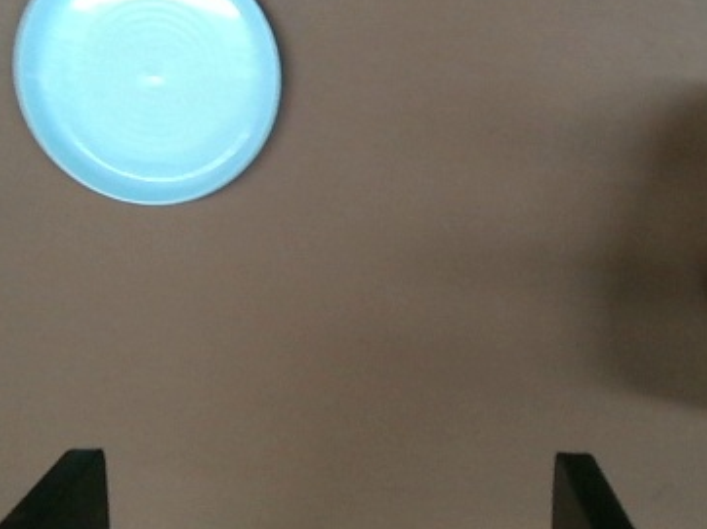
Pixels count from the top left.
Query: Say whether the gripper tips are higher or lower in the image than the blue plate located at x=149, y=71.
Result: lower
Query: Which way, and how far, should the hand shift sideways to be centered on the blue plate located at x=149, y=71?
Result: 16 centimeters to the left
